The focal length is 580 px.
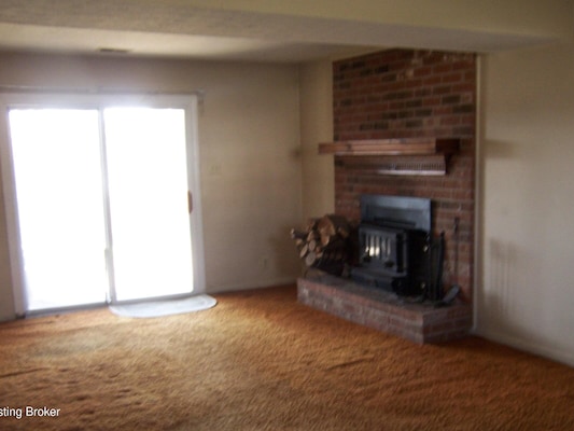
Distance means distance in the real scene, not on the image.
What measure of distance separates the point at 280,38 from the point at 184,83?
2492 millimetres

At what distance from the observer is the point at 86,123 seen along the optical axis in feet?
17.0

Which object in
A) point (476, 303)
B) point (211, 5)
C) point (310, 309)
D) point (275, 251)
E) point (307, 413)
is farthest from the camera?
point (275, 251)

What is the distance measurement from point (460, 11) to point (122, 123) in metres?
3.31

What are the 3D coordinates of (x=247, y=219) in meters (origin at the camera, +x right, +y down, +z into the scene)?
(-0.40, 0.04, 5.84)

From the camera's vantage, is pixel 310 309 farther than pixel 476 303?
Yes

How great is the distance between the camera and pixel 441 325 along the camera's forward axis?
4.07 metres

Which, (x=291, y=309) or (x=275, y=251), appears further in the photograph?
(x=275, y=251)

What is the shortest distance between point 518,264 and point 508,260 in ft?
0.26

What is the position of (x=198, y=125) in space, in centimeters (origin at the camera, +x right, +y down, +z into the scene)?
(-84, -86, 554)

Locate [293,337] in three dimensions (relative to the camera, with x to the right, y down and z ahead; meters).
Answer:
(0.05, 0.90, 4.28)

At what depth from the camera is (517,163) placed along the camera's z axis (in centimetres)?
384

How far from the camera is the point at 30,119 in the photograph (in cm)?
498

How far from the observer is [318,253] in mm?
5017

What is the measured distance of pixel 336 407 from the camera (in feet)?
10.2

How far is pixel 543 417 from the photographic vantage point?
2.93 metres

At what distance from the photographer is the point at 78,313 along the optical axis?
5125 millimetres

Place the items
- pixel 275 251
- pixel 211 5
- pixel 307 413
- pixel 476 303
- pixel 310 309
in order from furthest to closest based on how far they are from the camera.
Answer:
pixel 275 251, pixel 310 309, pixel 476 303, pixel 307 413, pixel 211 5

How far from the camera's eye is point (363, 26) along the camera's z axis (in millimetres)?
2873

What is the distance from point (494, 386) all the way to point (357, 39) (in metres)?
2.13

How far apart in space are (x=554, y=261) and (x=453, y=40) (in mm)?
1529

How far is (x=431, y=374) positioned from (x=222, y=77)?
345 cm

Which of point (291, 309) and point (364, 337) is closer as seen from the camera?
point (364, 337)
